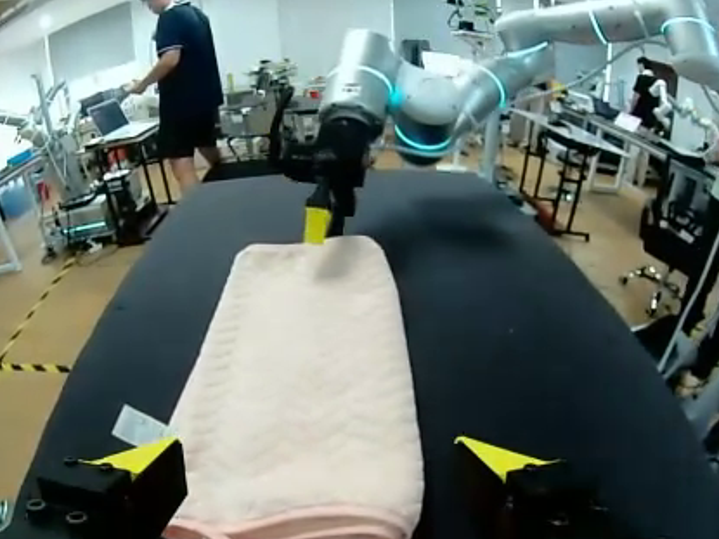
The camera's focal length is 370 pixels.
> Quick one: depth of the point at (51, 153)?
1.74 m
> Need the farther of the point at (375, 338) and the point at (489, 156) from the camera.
the point at (489, 156)
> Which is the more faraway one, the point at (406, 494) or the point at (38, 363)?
the point at (38, 363)
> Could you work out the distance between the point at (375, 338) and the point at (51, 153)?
2.65 m
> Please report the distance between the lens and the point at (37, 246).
2.01 m
